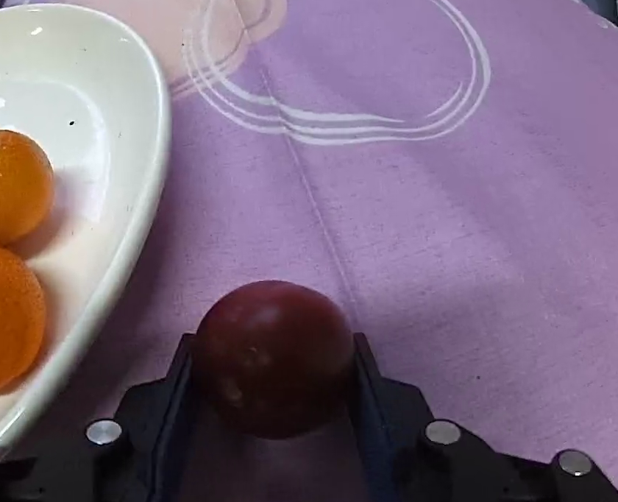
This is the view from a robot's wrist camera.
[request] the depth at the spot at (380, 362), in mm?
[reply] 124 mm
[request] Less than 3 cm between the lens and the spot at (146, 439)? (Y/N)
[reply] N
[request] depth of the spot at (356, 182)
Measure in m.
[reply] 0.153 m
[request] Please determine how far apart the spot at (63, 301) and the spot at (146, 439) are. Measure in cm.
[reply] 6.3 cm
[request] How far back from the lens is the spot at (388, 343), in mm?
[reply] 127 mm
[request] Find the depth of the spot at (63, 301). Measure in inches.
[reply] 4.7 in
